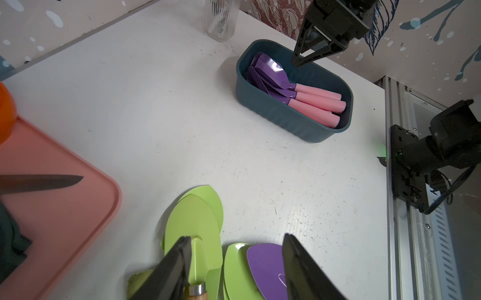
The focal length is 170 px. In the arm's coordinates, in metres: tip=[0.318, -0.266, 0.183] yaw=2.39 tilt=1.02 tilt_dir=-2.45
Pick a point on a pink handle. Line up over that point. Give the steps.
Pink handle: pixel (328, 119)
Going straight down, the gripper lands at: (215, 248)
Gap right in the image ≈ 0.208 m
Gap up in the image ≈ 0.207 m
Image right, in the arm's axes = (cos(yaw), sin(yaw)) = (cos(2.39), sin(2.39)) = (-0.731, 0.683)
Image up, in the arm's axes = (-sin(yaw), cos(yaw)) = (-0.683, -0.731)
Move = gap right × image right + gap up × image up = 0.208 × (-0.731, 0.683) + 0.207 × (-0.683, -0.731) = (-0.293, -0.009) m
Target = tip + move = (0.318, -0.266) + (-0.293, -0.009) = (0.025, -0.275) m
Distance to move = √((-0.293)² + (-0.009)²) = 0.293 m
Lined up before moving (within 0.02 m)? 0.293 ≥ 0.02, so no
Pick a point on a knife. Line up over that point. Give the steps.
Knife: pixel (42, 180)
Going straight down, the gripper lands at: (215, 248)
Gap right in the image ≈ -0.235 m
Gap up in the image ≈ 0.074 m
Image right, in the arm's axes = (cos(yaw), sin(yaw)) = (cos(2.39), sin(2.39)) = (-0.731, 0.683)
Image up, in the arm's axes = (-sin(yaw), cos(yaw)) = (-0.683, -0.731)
Move = gap right × image right + gap up × image up = -0.235 × (-0.731, 0.683) + 0.074 × (-0.683, -0.731) = (0.121, -0.215) m
Target = tip + move = (0.318, -0.266) + (0.121, -0.215) = (0.439, -0.481) m
Distance to move = √(0.121² + (-0.215)²) = 0.247 m
Lined up before moving (within 0.02 m)? 0.247 ≥ 0.02, so no
